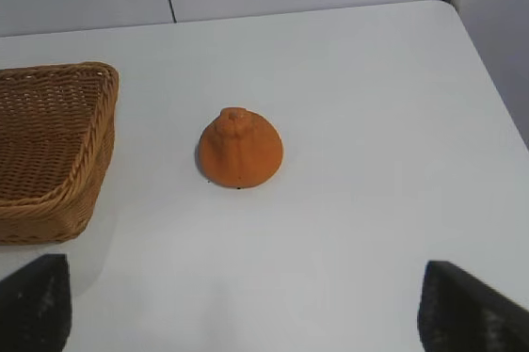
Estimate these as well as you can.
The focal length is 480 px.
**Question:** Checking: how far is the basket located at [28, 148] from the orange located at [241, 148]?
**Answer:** ~26.6 cm

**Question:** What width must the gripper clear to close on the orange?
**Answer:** Just about 9.4 cm.

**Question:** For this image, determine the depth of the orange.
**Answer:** About 49.8 cm.

